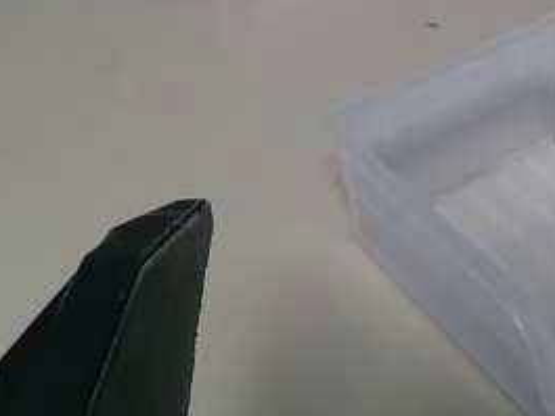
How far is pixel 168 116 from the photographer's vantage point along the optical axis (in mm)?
329

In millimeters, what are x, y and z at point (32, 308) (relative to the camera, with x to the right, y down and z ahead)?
(-73, 30, 258)

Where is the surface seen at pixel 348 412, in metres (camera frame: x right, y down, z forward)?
(0.019, 0.054, 0.217)

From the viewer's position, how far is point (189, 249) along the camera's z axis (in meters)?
0.12

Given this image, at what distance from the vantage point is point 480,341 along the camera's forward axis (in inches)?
8.67

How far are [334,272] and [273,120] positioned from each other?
0.283 feet

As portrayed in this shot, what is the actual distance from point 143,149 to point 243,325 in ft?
0.32

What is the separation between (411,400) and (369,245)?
5.5 centimetres

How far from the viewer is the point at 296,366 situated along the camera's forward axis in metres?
0.23

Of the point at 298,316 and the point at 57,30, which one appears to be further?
the point at 57,30

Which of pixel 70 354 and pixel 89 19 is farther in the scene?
pixel 89 19

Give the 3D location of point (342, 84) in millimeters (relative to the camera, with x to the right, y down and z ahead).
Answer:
(26, -50, 333)

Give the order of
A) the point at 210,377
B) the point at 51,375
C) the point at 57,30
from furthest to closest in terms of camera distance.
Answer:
the point at 57,30
the point at 210,377
the point at 51,375

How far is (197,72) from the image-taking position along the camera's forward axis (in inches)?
13.86

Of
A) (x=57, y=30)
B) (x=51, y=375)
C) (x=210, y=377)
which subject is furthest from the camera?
(x=57, y=30)

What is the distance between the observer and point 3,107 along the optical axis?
1.128 ft

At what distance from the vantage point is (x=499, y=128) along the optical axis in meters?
0.28

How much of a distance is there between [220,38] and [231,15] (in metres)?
0.02

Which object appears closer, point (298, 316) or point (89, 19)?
point (298, 316)

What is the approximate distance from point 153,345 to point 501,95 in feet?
0.66

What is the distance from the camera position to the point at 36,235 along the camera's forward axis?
284 mm

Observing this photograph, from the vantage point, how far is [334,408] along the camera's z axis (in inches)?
8.60

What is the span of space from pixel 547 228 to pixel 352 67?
0.12m
